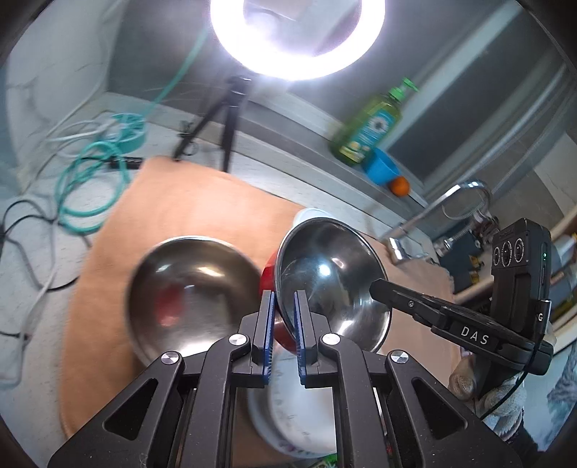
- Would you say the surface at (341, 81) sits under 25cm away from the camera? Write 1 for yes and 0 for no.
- 0
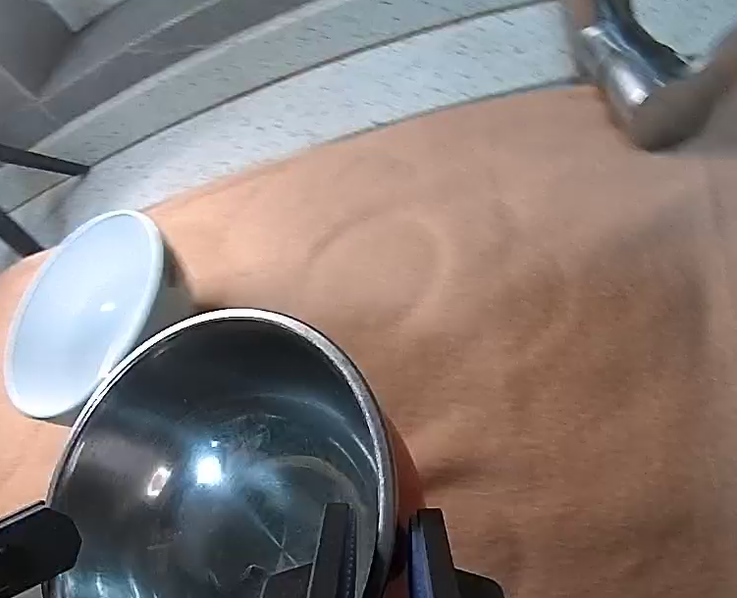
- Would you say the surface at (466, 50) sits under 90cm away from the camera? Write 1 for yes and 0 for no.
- 1
